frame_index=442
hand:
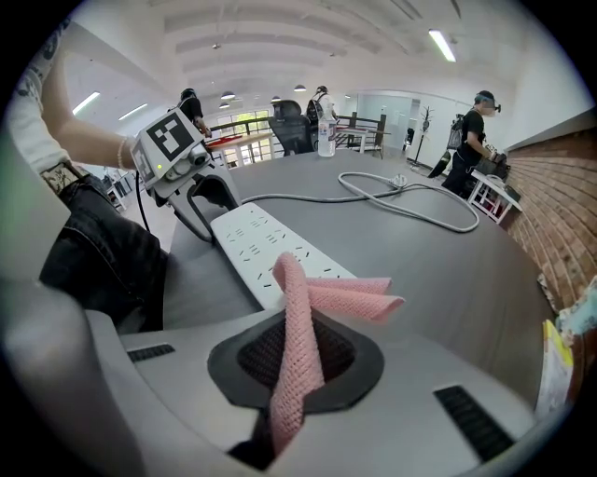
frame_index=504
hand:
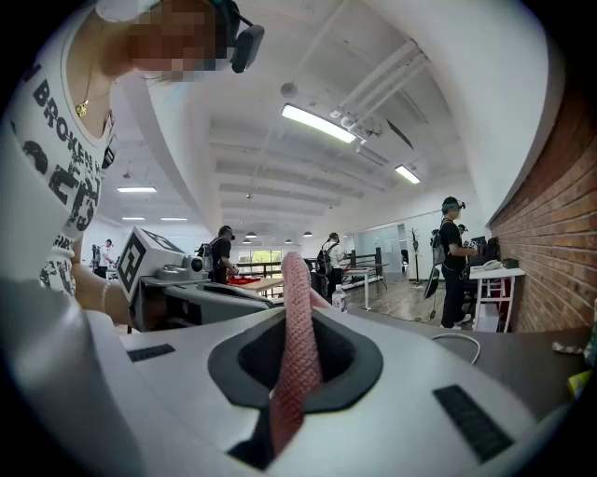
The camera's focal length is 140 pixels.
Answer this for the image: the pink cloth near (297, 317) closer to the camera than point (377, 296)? yes
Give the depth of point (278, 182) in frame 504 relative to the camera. around 4.25 metres
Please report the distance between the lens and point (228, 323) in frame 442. around 0.13 metres
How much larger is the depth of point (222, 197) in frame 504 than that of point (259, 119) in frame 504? around 2.54 metres
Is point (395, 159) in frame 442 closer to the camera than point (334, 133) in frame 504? no
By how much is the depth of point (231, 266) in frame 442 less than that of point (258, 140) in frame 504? 2.23 metres
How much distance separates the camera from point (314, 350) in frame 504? around 0.07 metres
